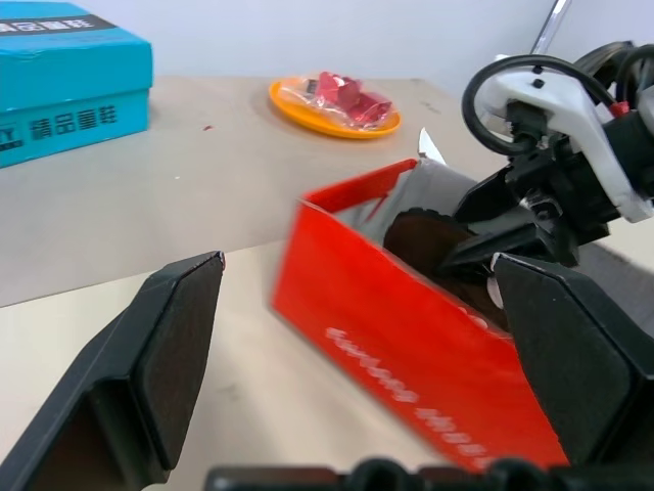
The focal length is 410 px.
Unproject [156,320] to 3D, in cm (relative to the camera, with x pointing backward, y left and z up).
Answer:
(-6.7, 2.8, -1.3)

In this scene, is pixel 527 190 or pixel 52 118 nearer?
pixel 527 190

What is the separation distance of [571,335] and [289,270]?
7.28 inches

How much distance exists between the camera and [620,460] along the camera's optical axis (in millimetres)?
63

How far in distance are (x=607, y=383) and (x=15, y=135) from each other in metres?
0.422

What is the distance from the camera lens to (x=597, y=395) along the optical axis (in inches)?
2.59

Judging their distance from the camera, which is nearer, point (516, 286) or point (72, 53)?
point (516, 286)

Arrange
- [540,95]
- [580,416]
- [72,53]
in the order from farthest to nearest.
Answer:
[72,53], [540,95], [580,416]

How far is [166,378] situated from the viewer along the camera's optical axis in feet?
0.222

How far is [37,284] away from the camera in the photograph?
253 mm

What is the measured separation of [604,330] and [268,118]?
51.4cm

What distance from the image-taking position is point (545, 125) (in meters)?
0.199

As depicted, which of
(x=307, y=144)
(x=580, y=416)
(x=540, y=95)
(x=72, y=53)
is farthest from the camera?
(x=307, y=144)

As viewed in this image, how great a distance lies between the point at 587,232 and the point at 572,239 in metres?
0.010

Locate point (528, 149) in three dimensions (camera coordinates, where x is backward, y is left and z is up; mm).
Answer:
(-214, -108, 50)

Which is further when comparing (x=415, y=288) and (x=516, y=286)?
(x=415, y=288)

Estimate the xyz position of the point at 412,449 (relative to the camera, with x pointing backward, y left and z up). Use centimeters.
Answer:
(-22.1, -4.8, -11.4)

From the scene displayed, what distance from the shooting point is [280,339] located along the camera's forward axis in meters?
0.261

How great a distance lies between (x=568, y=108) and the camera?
0.613 feet

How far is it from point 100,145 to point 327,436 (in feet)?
1.159

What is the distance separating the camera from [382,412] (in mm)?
235

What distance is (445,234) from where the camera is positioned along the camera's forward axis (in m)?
0.261

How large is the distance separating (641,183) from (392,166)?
0.140 meters
